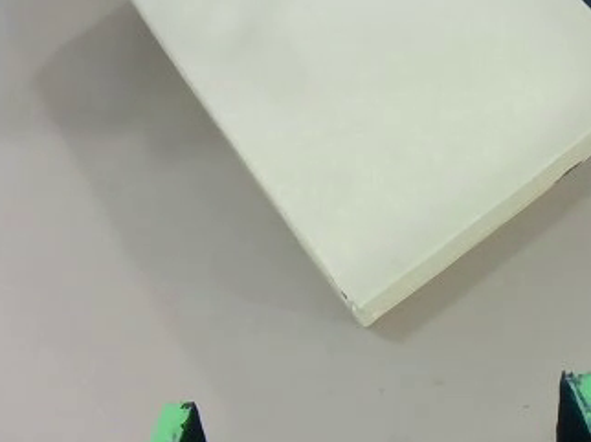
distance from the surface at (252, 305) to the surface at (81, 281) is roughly 13.6cm
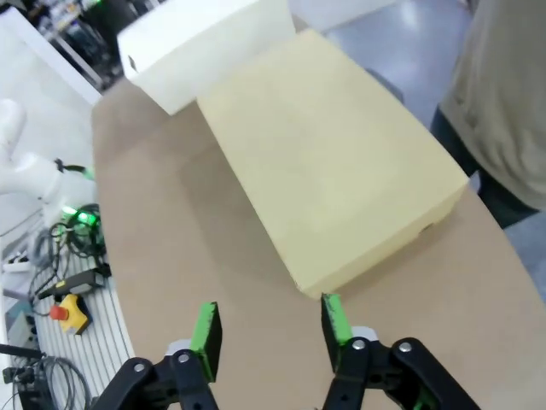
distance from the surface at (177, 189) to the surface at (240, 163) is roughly 21.8cm
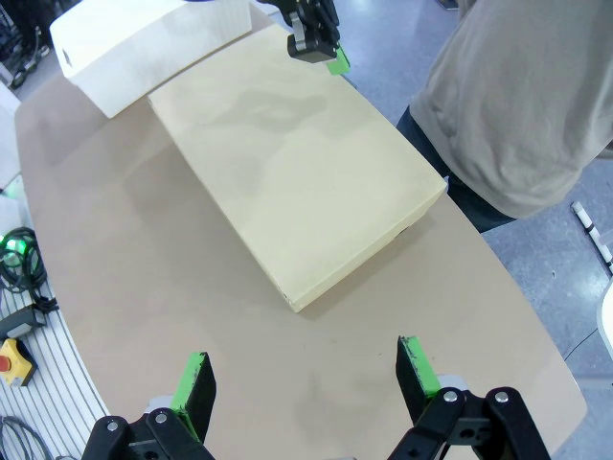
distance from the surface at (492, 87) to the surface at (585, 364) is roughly 150.7cm
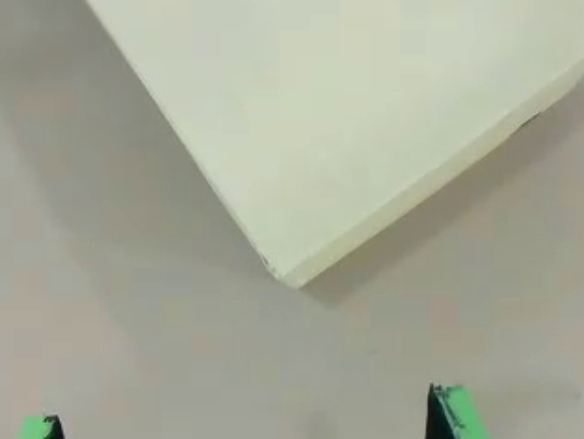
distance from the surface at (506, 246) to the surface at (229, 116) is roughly 20.1cm
